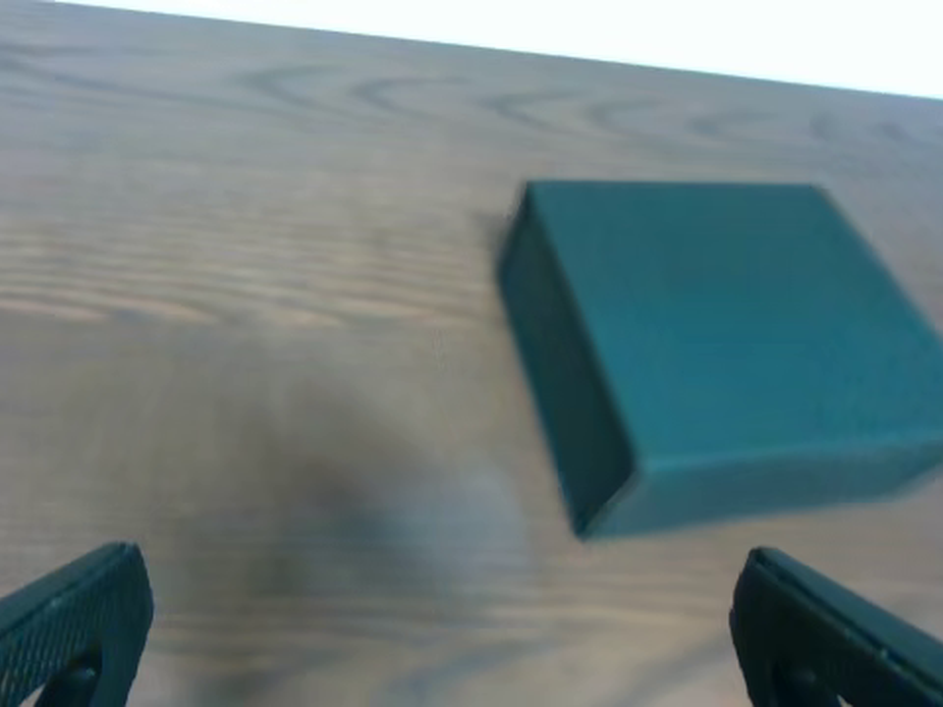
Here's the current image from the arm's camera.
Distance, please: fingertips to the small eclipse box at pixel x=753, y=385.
About 24.4 centimeters.

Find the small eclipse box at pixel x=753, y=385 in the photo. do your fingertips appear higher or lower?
Lower.

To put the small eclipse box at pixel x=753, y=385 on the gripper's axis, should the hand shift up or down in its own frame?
Down.

